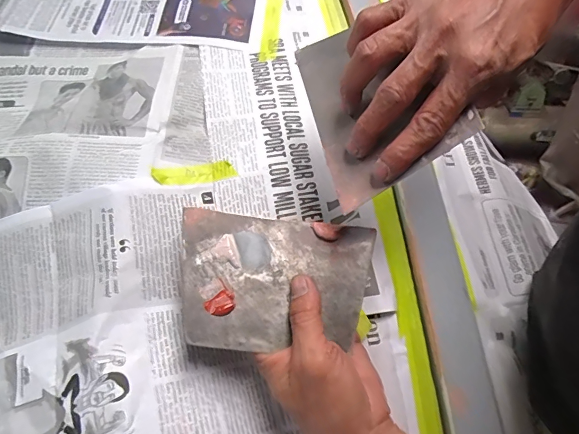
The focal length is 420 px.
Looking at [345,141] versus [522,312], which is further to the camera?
[522,312]

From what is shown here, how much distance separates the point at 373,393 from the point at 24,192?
0.317 m

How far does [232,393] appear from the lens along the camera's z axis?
303 mm

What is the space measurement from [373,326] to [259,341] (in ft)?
0.336

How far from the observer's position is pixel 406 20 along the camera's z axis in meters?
0.252

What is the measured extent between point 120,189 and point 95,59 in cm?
18.6

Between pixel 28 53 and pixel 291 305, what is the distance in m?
0.397

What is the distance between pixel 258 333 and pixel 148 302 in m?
0.087

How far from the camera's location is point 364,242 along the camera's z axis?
31.8 cm

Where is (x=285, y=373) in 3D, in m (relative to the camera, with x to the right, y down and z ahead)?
(-0.003, 0.099, 0.273)

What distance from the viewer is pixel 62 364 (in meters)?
0.288

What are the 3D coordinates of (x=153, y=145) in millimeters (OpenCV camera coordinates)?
(-120, -63, 363)

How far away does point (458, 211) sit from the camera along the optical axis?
1.445 ft

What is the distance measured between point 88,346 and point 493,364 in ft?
1.132

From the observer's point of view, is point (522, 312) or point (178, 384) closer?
point (178, 384)

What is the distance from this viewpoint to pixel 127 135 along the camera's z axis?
366 millimetres

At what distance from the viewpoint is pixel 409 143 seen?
0.256 metres

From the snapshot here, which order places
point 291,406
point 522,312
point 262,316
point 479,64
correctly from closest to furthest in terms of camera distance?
point 479,64 < point 291,406 < point 262,316 < point 522,312

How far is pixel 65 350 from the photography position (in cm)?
29.1

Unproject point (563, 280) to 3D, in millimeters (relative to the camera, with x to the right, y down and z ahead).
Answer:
(192, 44, 304)

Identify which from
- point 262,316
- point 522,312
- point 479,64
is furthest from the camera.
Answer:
point 522,312

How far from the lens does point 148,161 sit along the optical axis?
1.164 ft
